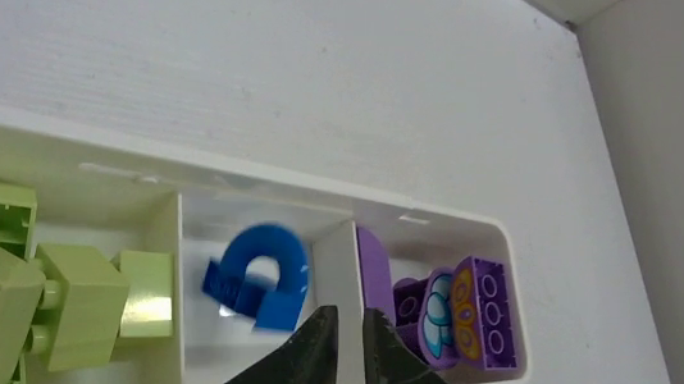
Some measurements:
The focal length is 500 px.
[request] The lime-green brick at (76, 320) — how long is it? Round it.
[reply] roughly 4 centimeters
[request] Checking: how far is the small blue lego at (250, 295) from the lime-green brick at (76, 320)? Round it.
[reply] roughly 7 centimeters
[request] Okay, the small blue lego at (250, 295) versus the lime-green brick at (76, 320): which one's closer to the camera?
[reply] the lime-green brick
